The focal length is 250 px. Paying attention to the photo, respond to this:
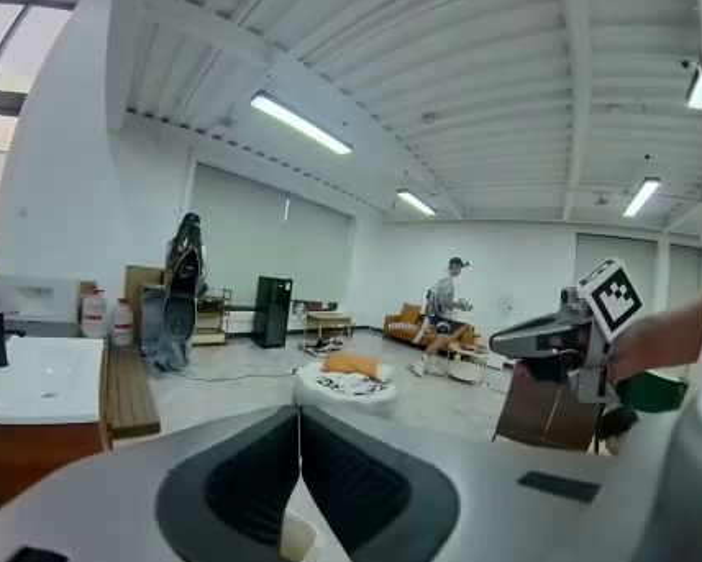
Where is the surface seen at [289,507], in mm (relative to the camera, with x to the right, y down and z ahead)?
(-253, 1155, 955)

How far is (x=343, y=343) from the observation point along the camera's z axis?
4485mm

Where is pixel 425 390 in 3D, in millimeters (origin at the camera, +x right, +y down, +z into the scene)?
(938, 1314, 2874)

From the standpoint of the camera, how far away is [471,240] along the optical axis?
5.107 metres

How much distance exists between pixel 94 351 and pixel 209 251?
2941 millimetres

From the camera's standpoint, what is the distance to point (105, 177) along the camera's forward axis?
1.917 meters

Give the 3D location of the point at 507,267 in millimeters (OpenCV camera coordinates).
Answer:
(3046, -260, 4598)

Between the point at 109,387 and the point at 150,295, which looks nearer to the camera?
the point at 109,387

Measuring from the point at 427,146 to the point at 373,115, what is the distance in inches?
35.01

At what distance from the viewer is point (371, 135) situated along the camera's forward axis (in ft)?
8.801

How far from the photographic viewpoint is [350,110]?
224.7cm

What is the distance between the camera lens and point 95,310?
170.8 centimetres

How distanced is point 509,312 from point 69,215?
22.508 feet

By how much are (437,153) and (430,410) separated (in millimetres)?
3061

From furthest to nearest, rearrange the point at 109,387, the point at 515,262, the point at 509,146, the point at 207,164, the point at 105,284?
the point at 515,262 > the point at 207,164 > the point at 509,146 > the point at 105,284 > the point at 109,387

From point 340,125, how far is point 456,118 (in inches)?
50.50

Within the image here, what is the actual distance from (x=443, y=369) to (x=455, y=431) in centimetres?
181.9

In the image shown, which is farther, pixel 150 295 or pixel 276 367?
pixel 276 367

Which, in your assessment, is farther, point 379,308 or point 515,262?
point 379,308

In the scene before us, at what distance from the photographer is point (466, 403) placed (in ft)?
8.611

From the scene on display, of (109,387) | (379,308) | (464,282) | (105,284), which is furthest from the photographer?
(379,308)

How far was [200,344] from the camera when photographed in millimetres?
2857

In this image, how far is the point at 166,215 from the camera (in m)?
2.591
